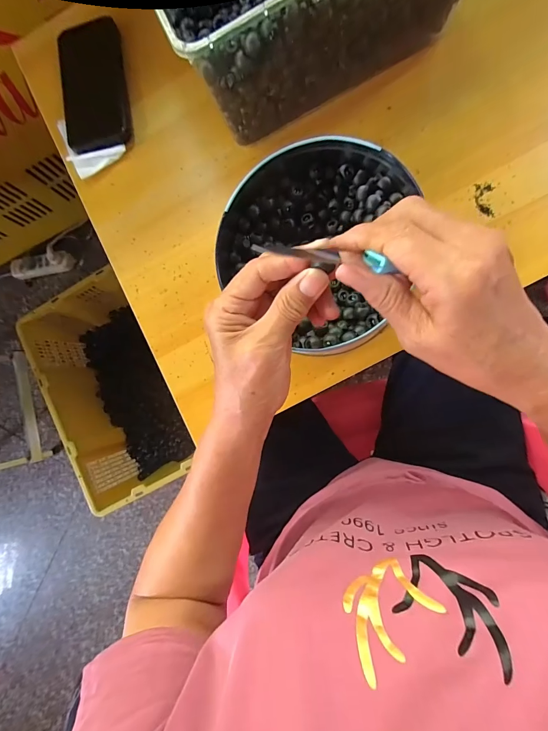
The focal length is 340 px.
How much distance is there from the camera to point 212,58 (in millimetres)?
284

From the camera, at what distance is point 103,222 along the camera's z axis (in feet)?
1.336

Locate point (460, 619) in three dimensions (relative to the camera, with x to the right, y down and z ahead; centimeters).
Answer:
(9.8, 13.3, 18.0)

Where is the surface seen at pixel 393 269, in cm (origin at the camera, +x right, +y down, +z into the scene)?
(6.7, -5.4, 18.9)

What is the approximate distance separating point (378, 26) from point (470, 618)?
18.46 inches

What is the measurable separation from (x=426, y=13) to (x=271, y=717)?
1.803ft

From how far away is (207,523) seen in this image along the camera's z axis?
285 millimetres

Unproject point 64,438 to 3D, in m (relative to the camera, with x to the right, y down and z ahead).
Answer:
(-0.447, 0.154, 0.715)

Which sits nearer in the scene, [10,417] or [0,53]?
[0,53]

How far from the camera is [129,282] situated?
1.309 ft

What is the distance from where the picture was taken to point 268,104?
0.338 metres

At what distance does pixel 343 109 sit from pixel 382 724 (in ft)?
1.651

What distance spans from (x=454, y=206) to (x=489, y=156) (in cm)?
6.3

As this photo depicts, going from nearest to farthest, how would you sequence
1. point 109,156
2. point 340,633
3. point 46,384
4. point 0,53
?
point 340,633 < point 109,156 < point 0,53 < point 46,384

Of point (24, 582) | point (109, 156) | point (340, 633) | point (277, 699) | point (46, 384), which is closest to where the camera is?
point (277, 699)

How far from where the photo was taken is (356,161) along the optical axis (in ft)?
1.085

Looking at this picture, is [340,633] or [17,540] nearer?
[340,633]

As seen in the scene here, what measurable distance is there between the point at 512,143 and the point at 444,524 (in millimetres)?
382

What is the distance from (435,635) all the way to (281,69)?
17.31 inches

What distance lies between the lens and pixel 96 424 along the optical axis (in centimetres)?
80.8

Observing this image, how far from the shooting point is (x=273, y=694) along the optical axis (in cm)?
16.6

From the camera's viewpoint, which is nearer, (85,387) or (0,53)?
(0,53)

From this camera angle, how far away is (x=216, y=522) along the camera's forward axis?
11.40 inches
